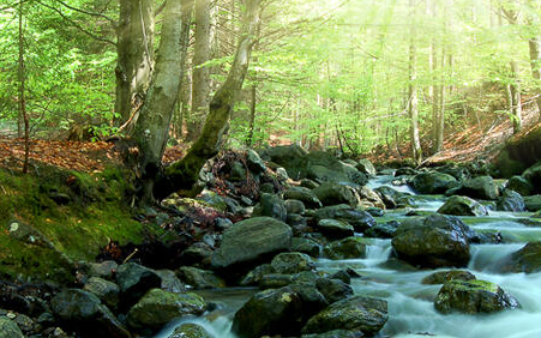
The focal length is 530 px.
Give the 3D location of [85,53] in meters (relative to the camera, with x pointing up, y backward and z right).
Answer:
(3.95, -18.10, -6.33)

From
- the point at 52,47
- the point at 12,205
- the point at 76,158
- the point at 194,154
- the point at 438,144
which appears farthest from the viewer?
the point at 438,144

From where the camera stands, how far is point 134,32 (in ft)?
39.1

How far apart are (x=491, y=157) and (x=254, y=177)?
12626 mm

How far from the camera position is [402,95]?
102ft

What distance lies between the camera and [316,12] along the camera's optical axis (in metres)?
14.2

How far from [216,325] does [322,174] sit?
37.8ft

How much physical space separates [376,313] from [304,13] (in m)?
9.94

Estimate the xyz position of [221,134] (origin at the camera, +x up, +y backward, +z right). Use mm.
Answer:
(648, -10146, -947)

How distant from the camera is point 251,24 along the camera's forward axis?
1061 centimetres

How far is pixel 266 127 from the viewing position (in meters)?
19.9

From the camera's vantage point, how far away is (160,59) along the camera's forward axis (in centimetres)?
892

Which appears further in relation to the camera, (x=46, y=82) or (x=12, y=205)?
(x=46, y=82)

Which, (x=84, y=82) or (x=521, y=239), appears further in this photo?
(x=84, y=82)

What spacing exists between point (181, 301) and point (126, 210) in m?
2.61

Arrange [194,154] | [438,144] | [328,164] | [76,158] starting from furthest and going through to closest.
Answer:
[438,144], [328,164], [194,154], [76,158]

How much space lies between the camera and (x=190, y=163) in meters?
10.2

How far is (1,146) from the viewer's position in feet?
25.7

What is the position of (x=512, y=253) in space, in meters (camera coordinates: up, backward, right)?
(-1.27, -7.96, 3.61)

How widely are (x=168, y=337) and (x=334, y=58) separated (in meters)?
12.3

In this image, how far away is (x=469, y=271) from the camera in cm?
766

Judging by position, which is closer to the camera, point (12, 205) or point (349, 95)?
point (12, 205)

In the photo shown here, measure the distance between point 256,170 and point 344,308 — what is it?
8.36m
